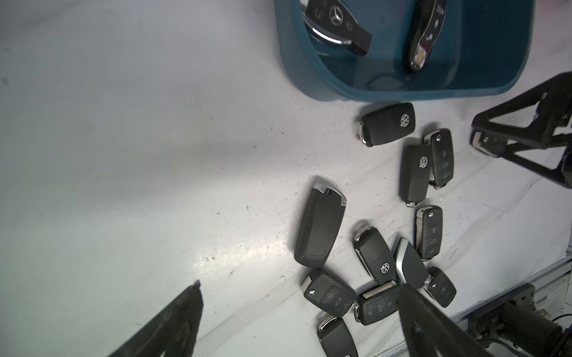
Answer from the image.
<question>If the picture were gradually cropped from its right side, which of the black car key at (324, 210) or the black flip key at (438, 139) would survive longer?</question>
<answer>the black car key</answer>
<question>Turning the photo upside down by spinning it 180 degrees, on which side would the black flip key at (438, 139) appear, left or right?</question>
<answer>left</answer>
